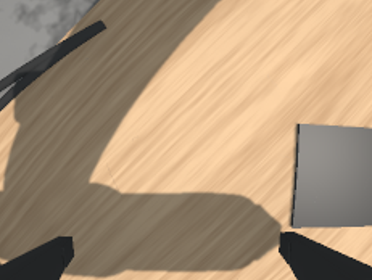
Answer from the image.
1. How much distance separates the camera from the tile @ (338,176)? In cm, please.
17.4cm
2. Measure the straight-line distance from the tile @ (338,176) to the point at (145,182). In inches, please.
4.2in
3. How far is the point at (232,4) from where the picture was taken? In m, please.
0.175m
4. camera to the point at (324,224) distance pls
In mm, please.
175mm
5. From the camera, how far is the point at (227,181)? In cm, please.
17.9cm
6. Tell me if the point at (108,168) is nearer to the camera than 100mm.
no
